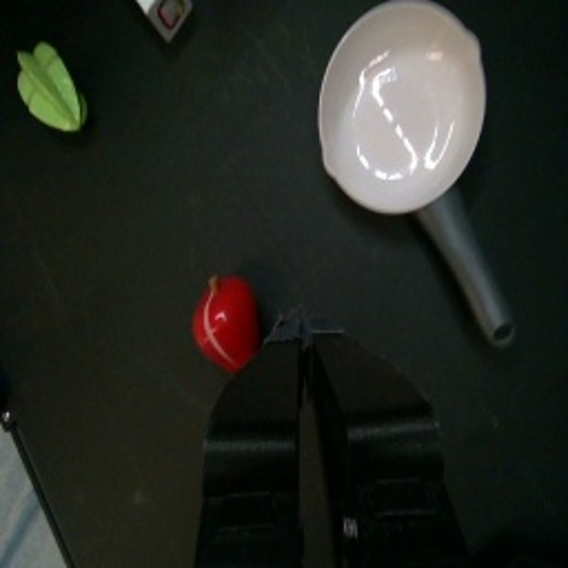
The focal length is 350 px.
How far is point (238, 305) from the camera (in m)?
0.27
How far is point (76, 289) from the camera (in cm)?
35.7
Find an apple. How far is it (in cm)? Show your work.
Pixel: (225, 318)
Endpoints: (194, 323), (258, 323)
Apparent size = 258 - 194 = 64 px
Real size ~ 5.1 cm
Depth = focal length * real size / apparent size = 350 * 5.1 / 64 = 27.9 cm
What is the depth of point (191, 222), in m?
0.33
